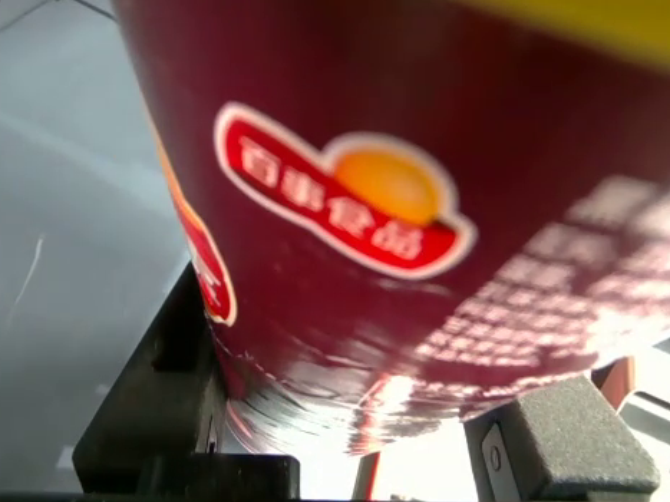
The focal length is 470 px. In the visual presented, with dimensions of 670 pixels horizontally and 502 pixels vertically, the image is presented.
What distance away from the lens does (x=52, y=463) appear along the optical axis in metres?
0.17

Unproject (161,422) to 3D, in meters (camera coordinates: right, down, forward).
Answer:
(-0.026, 0.026, 0.069)

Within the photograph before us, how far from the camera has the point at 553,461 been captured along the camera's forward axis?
0.230 feet

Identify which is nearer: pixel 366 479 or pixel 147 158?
pixel 366 479

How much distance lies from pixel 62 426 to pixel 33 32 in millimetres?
238

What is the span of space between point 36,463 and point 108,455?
13.7cm

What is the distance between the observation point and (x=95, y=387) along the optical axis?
188 mm

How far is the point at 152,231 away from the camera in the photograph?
0.24 metres

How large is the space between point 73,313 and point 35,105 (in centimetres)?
12.8

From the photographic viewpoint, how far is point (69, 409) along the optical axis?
0.18 m

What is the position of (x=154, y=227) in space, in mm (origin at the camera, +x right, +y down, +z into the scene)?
(-94, -12, 241)

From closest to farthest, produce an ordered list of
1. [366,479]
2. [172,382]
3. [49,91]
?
[172,382]
[366,479]
[49,91]

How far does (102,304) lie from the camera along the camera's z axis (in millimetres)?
208

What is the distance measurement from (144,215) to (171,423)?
0.636 ft

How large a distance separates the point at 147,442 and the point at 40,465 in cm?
13.8

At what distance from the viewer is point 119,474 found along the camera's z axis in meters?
0.06

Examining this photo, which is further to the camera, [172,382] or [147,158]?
[147,158]

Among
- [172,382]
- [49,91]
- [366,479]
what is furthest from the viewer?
[49,91]

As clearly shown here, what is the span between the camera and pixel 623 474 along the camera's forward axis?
0.07m

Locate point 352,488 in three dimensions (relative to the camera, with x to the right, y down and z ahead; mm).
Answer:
(7, 105, 210)

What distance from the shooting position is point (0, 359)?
0.587 feet

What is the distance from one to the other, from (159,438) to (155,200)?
0.670ft
